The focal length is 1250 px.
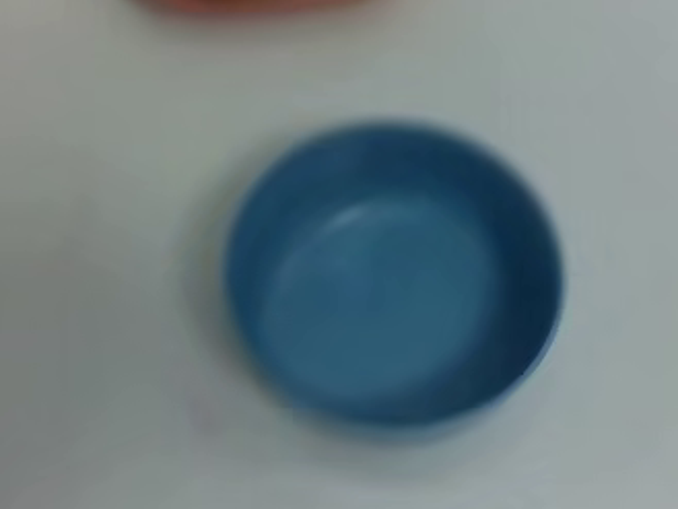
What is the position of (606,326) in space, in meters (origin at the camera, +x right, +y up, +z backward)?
(0.102, -0.028, -0.473)

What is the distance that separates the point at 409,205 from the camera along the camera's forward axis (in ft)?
1.583

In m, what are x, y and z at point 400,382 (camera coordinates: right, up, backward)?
(0.023, -0.047, -0.462)

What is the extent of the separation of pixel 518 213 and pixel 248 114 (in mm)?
123

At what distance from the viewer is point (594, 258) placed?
0.486 meters

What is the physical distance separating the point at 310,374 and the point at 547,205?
0.118 metres

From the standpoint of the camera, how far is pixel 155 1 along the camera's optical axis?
53.6 centimetres

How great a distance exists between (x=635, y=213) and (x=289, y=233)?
0.139m

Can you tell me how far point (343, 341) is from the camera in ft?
1.534

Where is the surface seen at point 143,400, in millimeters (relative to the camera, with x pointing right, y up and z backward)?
(-71, -53, -464)

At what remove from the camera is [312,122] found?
1.690 feet

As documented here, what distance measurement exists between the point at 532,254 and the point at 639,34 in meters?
0.129

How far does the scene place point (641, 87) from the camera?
1.704 feet

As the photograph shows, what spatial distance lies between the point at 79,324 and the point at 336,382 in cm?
9.9

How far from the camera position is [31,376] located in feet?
1.545

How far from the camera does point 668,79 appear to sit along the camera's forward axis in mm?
521

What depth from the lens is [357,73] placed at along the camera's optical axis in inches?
20.66

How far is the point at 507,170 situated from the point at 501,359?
0.230 ft
